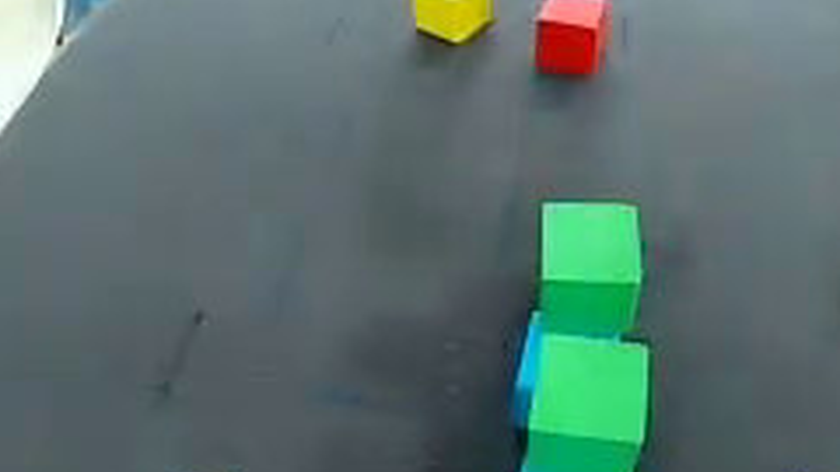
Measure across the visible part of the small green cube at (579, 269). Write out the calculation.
Real span ~ 2.9 cm
Endpoints: (544, 269), (638, 269)
Span in the image = 638 - 544 = 94 px
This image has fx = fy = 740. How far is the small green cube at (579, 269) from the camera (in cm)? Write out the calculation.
Depth = focal length * real span / span in the image = 740 * 2.9 / 94 = 22.8 cm
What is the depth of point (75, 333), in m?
0.271
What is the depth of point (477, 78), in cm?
37.0
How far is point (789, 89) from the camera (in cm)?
36.5
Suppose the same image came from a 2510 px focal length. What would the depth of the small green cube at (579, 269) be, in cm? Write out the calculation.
Depth = focal length * real span / span in the image = 2510 * 2.9 / 94 = 77.4 cm
